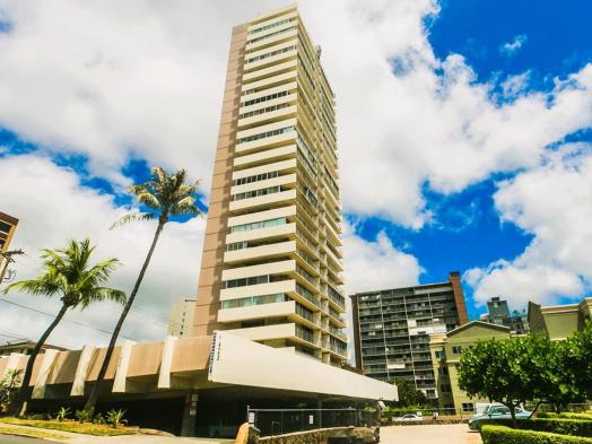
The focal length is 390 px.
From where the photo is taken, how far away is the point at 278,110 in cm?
5755

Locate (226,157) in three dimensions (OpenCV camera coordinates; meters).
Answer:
(-10.33, -9.59, 57.82)

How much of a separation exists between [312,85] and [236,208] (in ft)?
101

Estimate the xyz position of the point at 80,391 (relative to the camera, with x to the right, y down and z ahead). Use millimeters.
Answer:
(-16136, 12669, 29256)

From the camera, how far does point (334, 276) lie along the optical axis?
6402cm

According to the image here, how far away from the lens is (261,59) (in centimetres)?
6387

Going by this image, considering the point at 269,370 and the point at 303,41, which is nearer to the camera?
the point at 269,370

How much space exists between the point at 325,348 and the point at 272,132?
3098 cm

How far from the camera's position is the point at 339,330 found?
62137mm

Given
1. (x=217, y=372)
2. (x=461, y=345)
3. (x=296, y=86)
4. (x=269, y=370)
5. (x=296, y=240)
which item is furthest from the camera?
(x=461, y=345)

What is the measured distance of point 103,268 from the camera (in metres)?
29.8

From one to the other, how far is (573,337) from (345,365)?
43098 millimetres

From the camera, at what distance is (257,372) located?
27961 mm

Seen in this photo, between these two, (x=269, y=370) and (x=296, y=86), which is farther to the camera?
(x=296, y=86)

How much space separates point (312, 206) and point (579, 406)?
124 feet

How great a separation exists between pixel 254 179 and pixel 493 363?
3702cm

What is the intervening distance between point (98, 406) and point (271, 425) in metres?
22.0

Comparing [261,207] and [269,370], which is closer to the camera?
[269,370]

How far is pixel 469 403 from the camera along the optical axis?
6684 cm

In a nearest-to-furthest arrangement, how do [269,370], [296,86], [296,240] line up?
[269,370] → [296,240] → [296,86]

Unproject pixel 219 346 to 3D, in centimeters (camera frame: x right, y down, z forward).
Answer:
(-487, 790, 2489)

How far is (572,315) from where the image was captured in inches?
2085

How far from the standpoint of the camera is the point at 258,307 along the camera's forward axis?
145ft
